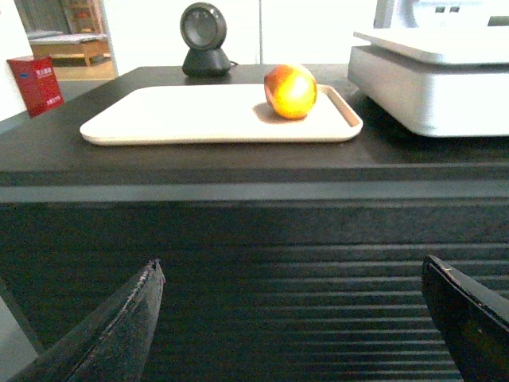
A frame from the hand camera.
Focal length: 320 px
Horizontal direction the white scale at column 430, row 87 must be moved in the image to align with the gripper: left.
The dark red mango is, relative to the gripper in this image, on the right.
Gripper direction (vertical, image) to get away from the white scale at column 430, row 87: down.
